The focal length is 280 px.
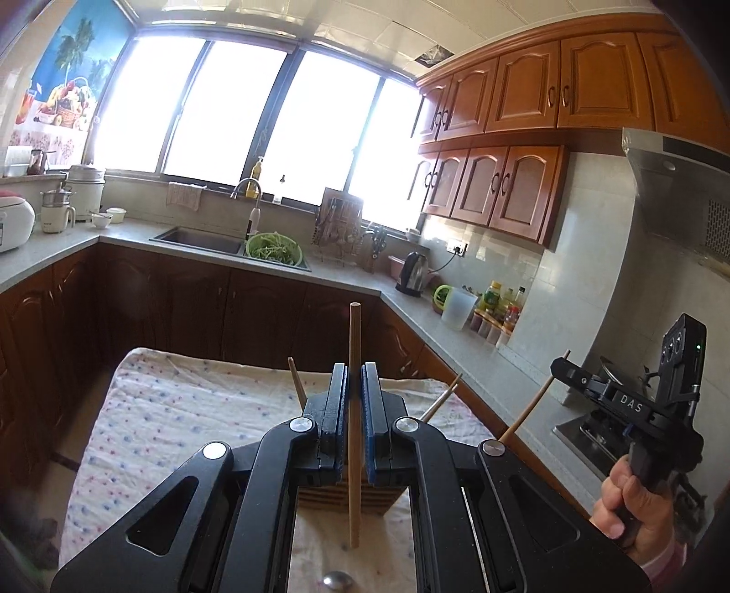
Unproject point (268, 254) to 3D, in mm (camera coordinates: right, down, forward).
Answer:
(-423, -232, 1398)

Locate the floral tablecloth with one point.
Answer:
[183, 402]

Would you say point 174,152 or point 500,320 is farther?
point 174,152

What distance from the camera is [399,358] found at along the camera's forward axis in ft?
3.72

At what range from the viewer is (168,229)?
1302 mm

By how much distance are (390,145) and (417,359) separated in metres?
1.61

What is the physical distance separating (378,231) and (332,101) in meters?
1.03

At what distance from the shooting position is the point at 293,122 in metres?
1.63

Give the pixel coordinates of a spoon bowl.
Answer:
[336,580]

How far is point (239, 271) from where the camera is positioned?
1.17 metres

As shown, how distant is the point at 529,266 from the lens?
3.804ft

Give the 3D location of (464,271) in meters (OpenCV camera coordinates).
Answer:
(0.693, -0.172, 1.616)

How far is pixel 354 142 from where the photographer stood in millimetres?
1793

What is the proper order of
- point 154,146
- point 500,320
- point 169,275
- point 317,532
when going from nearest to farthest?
point 317,532, point 169,275, point 500,320, point 154,146

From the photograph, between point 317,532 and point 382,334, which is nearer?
point 317,532

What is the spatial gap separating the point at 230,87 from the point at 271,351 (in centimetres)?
177.0

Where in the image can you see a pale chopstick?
[353,356]

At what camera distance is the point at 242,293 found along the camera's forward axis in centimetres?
120.7

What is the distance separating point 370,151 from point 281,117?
27.17 inches

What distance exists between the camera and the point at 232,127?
152.2 centimetres
